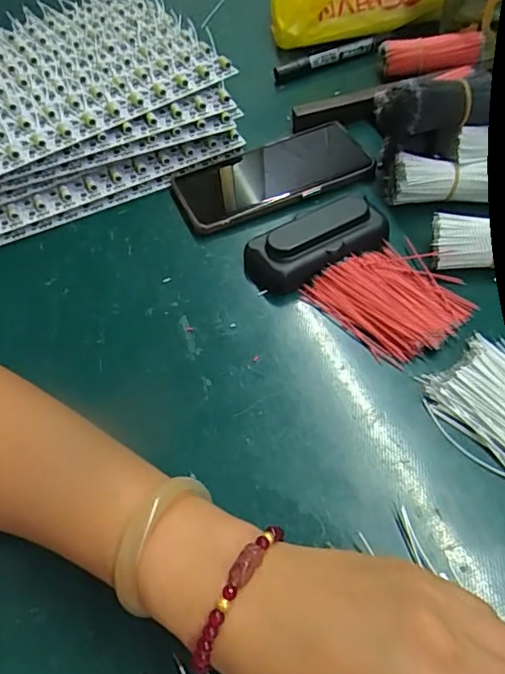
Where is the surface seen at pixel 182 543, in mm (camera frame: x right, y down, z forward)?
(-29, 86, 220)

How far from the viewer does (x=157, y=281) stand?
401mm

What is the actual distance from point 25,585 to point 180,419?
0.121 metres

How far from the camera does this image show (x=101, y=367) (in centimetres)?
35.9

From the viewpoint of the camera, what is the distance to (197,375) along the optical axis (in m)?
0.349

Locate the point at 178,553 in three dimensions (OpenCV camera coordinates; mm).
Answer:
(-31, 89, 216)

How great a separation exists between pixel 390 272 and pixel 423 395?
0.318ft

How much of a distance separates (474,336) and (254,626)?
22.9 cm

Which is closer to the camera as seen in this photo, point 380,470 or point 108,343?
point 380,470

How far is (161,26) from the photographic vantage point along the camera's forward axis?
53.6 centimetres

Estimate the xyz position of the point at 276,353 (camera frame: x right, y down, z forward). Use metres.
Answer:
(0.016, 0.011, 0.354)

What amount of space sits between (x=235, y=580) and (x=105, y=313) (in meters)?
0.235

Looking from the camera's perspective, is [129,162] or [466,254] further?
[129,162]

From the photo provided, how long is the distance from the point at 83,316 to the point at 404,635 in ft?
0.970

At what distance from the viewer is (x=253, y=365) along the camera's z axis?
0.348 metres

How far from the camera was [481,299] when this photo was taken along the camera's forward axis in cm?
36.7

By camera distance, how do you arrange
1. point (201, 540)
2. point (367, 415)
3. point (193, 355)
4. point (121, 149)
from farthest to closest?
1. point (121, 149)
2. point (193, 355)
3. point (367, 415)
4. point (201, 540)

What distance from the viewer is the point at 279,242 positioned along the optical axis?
38.1 cm

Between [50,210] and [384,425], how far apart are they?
1.062ft

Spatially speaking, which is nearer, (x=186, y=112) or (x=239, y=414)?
(x=239, y=414)

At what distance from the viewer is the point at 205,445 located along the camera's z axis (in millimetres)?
319

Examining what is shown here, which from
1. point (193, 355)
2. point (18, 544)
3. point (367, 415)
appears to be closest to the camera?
point (18, 544)

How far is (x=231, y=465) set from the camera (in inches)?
12.15
